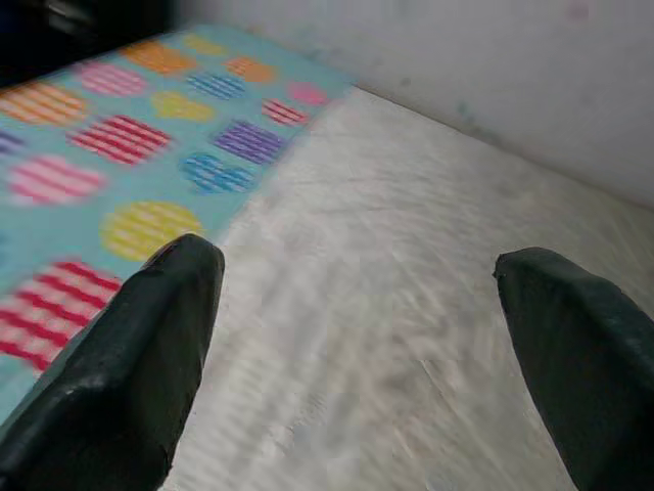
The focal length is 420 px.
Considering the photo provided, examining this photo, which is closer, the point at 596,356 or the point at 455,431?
the point at 596,356

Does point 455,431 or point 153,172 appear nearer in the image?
point 455,431

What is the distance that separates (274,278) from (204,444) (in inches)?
9.56

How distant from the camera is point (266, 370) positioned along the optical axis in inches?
19.23

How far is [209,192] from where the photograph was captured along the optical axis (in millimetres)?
699

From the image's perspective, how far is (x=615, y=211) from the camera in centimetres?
117.9

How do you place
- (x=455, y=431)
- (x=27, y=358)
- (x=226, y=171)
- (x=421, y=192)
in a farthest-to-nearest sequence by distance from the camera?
(x=421, y=192) → (x=226, y=171) → (x=455, y=431) → (x=27, y=358)

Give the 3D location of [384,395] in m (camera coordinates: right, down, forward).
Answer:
(0.070, 0.186, 0.510)

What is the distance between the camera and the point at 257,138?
0.88m

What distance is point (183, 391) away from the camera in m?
0.08

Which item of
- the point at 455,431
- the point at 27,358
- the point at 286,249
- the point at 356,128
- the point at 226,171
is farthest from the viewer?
the point at 356,128

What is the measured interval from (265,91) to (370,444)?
86.3 centimetres

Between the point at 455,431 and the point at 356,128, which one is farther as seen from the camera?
the point at 356,128

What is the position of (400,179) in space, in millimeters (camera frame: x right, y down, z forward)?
(161, -139, 933)

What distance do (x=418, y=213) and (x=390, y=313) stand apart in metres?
0.30

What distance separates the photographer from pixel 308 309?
57.5 centimetres

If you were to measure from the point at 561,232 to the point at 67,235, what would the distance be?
988mm

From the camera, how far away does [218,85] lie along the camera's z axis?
0.99 m

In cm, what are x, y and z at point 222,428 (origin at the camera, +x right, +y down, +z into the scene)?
(-10.7, 18.9, 42.7)

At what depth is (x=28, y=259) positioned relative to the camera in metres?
0.50

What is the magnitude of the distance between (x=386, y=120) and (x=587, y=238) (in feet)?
1.92

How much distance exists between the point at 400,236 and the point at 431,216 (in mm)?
125

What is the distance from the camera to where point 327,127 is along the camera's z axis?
1014mm
